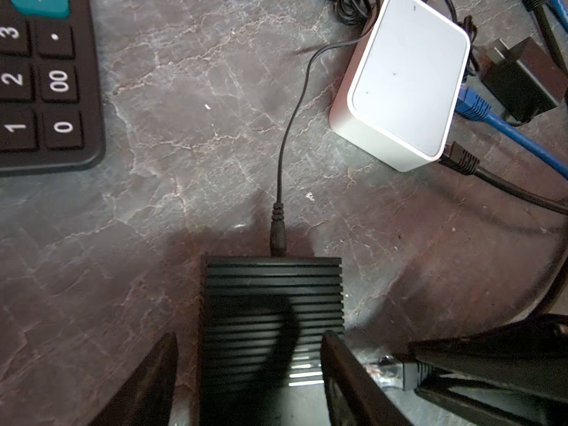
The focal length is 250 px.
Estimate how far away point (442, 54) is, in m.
0.17
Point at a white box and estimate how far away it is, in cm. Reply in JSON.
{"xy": [391, 111], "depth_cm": 15.1}
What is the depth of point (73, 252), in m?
0.12
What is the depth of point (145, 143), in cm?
13.4
